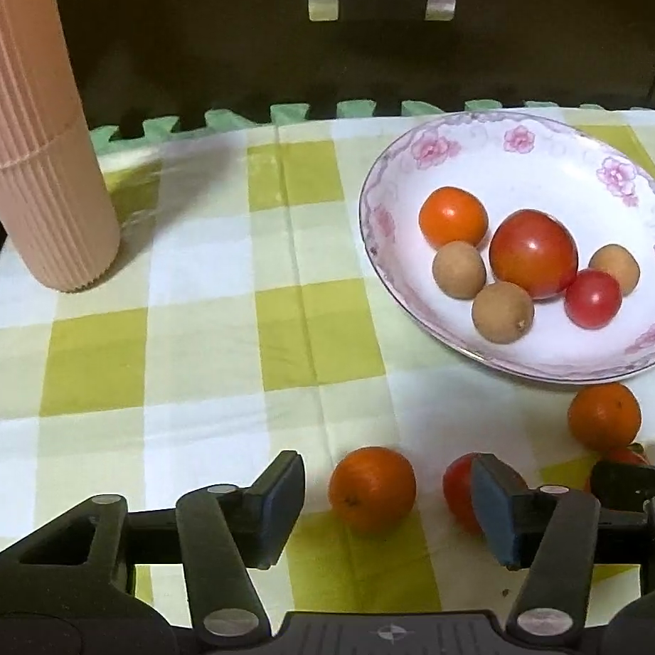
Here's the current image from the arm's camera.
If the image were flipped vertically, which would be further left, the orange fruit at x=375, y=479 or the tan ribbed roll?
the tan ribbed roll
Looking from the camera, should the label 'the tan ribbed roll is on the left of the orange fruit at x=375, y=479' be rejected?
no
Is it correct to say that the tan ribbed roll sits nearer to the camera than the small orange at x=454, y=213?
yes
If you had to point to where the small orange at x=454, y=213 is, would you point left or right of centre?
right
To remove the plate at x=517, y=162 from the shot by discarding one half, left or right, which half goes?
right
